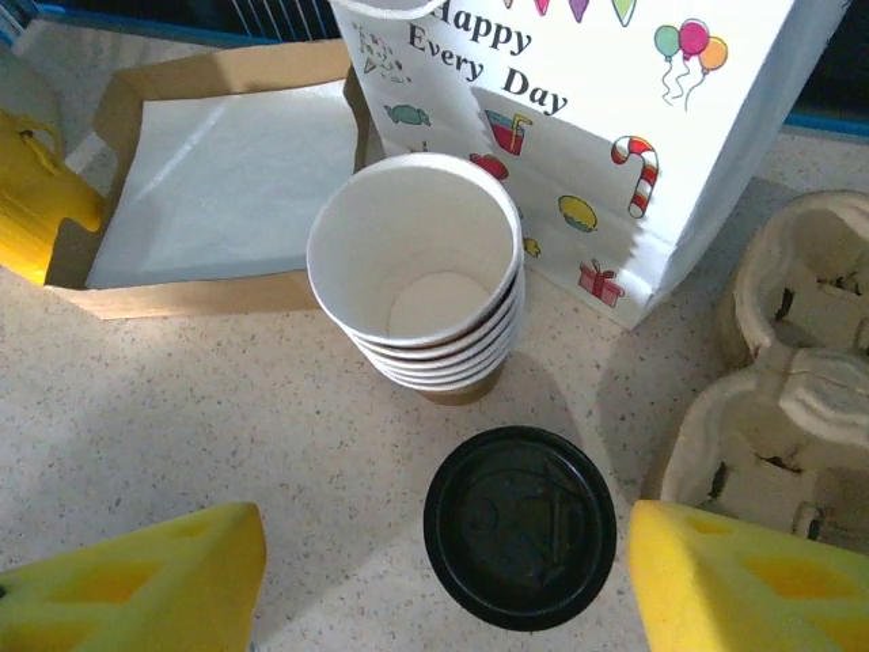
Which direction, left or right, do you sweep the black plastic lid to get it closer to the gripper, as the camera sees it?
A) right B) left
B
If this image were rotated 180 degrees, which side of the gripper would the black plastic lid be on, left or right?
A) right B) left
B
